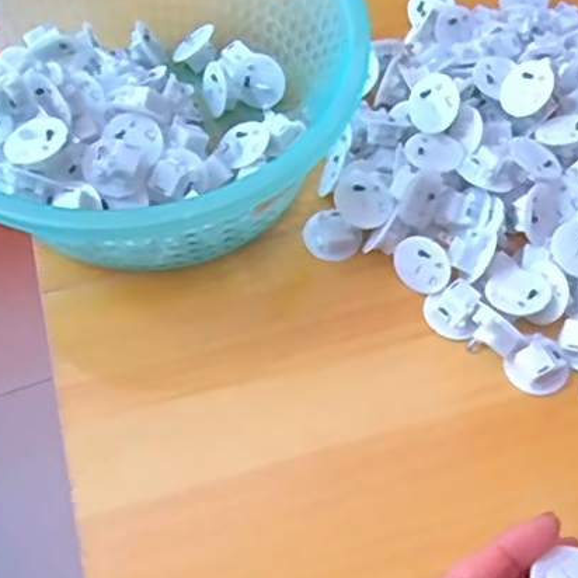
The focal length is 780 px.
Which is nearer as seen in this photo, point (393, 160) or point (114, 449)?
point (114, 449)

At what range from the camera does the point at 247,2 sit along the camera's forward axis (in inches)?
19.56

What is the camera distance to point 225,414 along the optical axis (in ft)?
1.30

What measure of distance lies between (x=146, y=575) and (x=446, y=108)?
29.1cm

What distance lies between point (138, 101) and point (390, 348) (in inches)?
7.51

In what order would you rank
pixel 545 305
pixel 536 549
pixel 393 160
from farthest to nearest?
pixel 393 160 → pixel 545 305 → pixel 536 549

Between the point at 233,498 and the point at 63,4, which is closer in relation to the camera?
the point at 233,498

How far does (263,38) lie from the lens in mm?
505

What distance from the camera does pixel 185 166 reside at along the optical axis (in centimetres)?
42.7

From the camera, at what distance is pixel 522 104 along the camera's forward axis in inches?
17.88

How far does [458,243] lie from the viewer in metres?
0.41

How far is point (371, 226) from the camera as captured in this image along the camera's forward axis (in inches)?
16.81

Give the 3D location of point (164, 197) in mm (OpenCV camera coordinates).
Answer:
(-66, -49, 424)

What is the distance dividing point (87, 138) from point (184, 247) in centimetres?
8.3

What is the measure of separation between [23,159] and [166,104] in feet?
0.29

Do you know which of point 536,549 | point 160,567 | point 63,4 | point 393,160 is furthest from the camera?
point 63,4

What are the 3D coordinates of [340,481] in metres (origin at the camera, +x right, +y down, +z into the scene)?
(0.025, 0.095, 0.385)

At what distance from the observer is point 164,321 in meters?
0.43

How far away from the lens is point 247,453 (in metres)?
0.39

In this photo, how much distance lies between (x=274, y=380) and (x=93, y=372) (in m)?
0.09

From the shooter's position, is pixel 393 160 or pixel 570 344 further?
pixel 393 160

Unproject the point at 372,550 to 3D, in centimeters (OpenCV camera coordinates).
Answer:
(4.0, 12.6, 37.3)

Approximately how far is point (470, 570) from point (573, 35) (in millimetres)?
364
